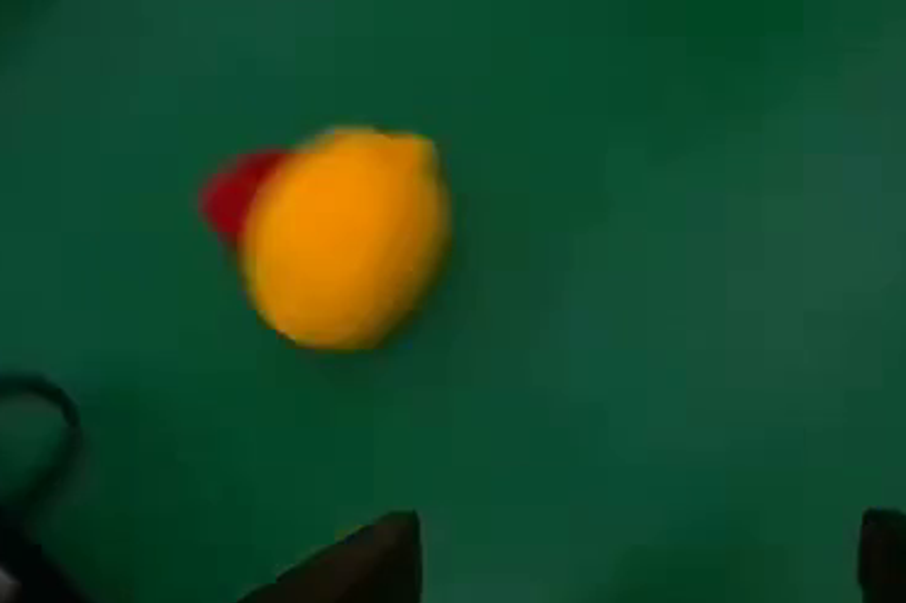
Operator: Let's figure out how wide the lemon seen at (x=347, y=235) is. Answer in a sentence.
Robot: The real-world width of the lemon seen at (x=347, y=235) is close to 6.7 cm.
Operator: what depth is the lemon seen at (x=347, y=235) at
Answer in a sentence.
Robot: The z-distance from the camera to the lemon seen at (x=347, y=235) is 22.6 cm.
